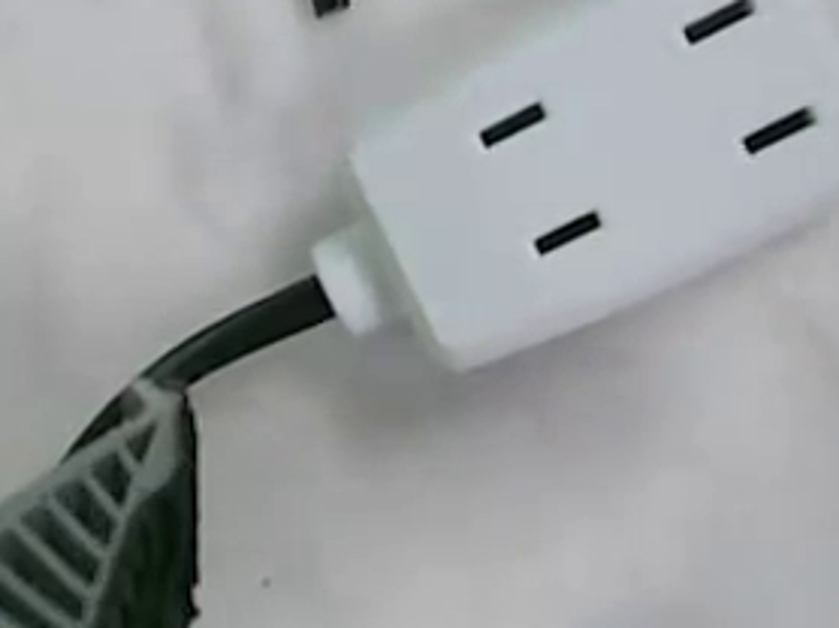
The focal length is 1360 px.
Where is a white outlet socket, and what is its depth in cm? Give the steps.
Pixel: (608, 158)
Opposite edges: (520, 32), (649, 298)
Size in pixels = √((649 − 520)² + (298 − 32)²) = 296 px
Actual size ≈ 2.8 cm
Depth = focal length × actual size / size in pixels = 1360 × 2.8 / 296 = 12.9 cm
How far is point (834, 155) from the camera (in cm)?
12.4
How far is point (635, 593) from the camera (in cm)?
14.5
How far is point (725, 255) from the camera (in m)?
0.127
